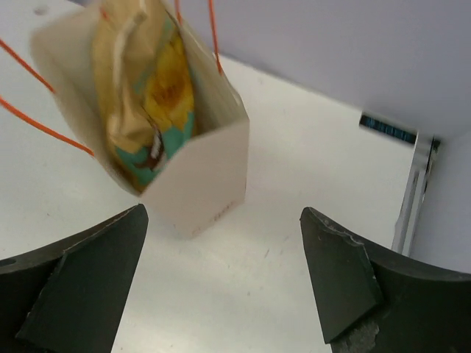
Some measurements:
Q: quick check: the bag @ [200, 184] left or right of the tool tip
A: Confirmed: left.
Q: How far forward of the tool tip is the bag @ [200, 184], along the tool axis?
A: 102 millimeters along the approach axis.
